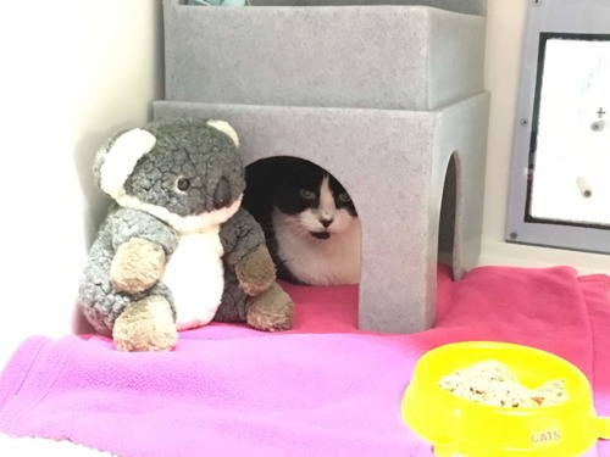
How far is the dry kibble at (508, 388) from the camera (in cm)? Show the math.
Edge pixels: (450, 372), (565, 401)
True size ~ 14.5 cm
Size in the image = sqrt((565 - 450)**2 + (401 - 372)**2) = 119 px
Focal length ~ 750 px
Depth = focal length * true size / size in the image = 750 * 14.5 / 119 = 91.4 cm
